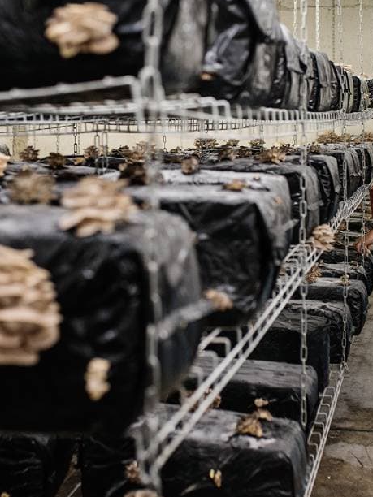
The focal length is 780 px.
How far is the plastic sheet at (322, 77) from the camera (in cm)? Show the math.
Edge pixels: (323, 53), (321, 112)
Physical span ≈ 30.4 cm
Span in pixels = √((323 − 321)² + (112 − 53)²) = 59 px
Distance = focal length × physical span ÷ span in pixels = 780 × 30.4 ÷ 59 = 401.9 cm
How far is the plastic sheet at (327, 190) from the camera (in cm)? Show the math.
Edge pixels: (292, 157), (328, 222)
Physical span ≈ 34.8 cm
Span in pixels = √((328 − 292)² + (222 − 157)²) = 74 px
Distance = focal length × physical span ÷ span in pixels = 780 × 34.8 ÷ 74 = 366.8 cm
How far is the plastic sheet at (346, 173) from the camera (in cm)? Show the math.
Edge pixels: (328, 148), (350, 197)
Physical span ≈ 32.4 cm
Span in pixels = √((350 − 328)² + (197 − 148)²) = 54 px
Distance = focal length × physical span ÷ span in pixels = 780 × 32.4 ÷ 54 = 468.0 cm
